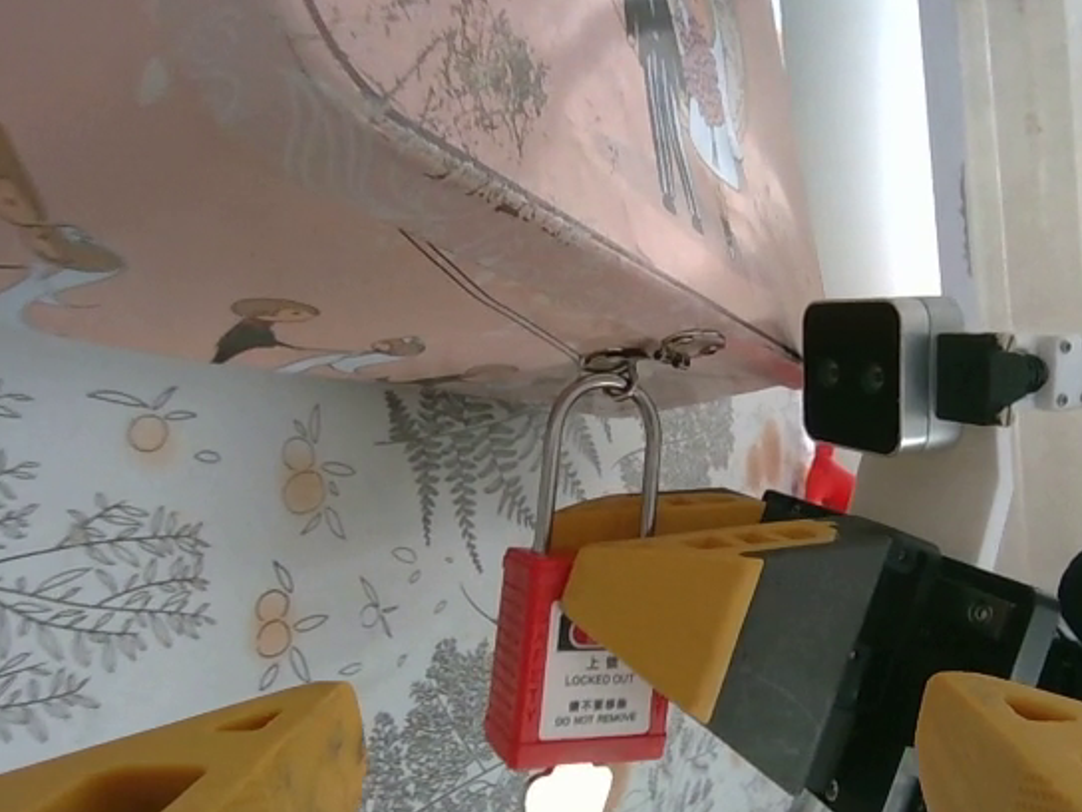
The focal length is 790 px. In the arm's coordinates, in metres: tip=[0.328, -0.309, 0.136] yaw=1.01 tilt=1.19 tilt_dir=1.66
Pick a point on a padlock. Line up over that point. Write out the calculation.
Padlock: at (577, 677)
Spot straight below the gripper: (63, 660)
Offset right in the image ~ 0.064 m
Offset up in the image ~ -0.007 m
Image right, in the arm's axes = (cos(yaw), sin(yaw)) = (cos(1.01), sin(1.01)) = (0.532, 0.847)
Image up, in the arm's axes = (-sin(yaw), cos(yaw)) = (-0.847, 0.532)
Move = offset right * image right + offset up * image up = 0.064 * (0.532, 0.847) + (-0.007) * (-0.847, 0.532) = (0.040, 0.050) m
New position = tip + move = (0.328, -0.309) + (0.040, 0.050) = (0.368, -0.259) m
Distance to move = sqrt(0.040**2 + 0.050**2) = 0.064 m
Already lined up (within 0.02 m)? 0.064 >= 0.02, so no
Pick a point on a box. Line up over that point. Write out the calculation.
Box: at (295, 150)
Spot straight below the gripper: (63, 660)
Offset right in the image ~ -0.033 m (measured parallel to the ground, though from here the point appears right of the landing spot)
Offset up in the image ~ 0.064 m
Image right, in the arm's axes = (cos(yaw), sin(yaw)) = (cos(1.01), sin(1.01)) = (0.532, 0.847)
Image up, in the arm's axes = (-sin(yaw), cos(yaw)) = (-0.847, 0.532)
Move = offset right * image right + offset up * image up = -0.033 * (0.532, 0.847) + 0.064 * (-0.847, 0.532) = (-0.072, 0.006) m
New position = tip + move = (0.328, -0.309) + (-0.072, 0.006) = (0.256, -0.303) m
Distance to move = sqrt((-0.072)**2 + 0.006**2) = 0.072 m
Already lined up (within 0.02 m)? 0.072 >= 0.02, so no
